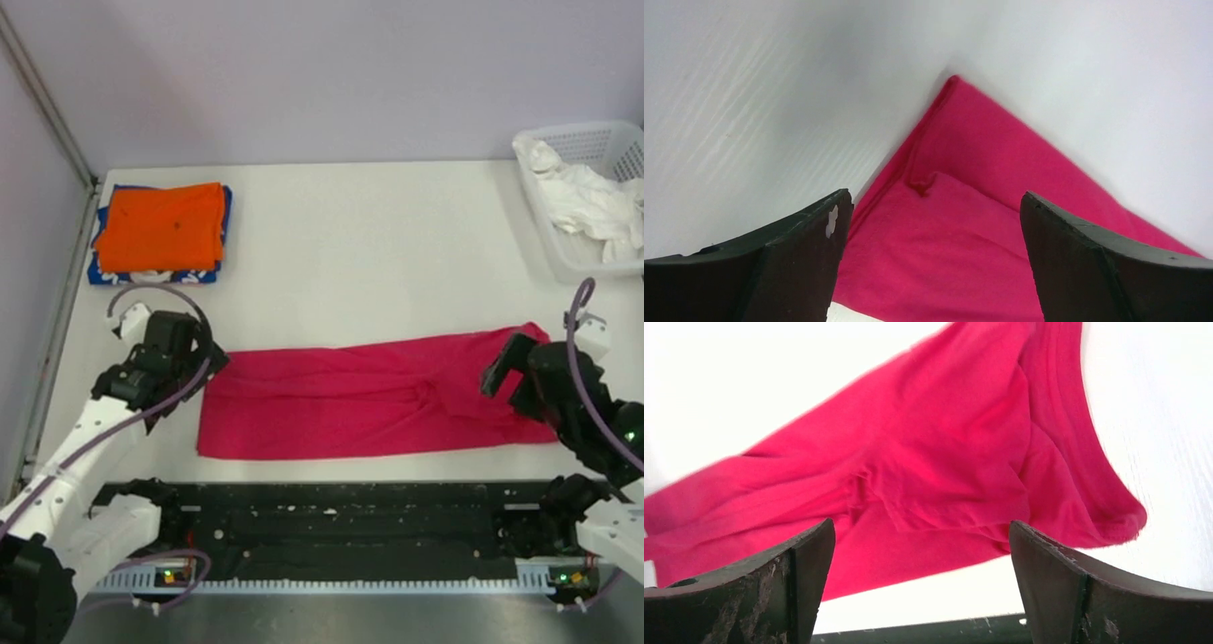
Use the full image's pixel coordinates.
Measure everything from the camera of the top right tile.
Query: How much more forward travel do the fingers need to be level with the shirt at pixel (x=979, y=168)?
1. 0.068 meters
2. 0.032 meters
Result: 1
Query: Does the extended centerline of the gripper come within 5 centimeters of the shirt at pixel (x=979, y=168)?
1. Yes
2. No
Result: 2
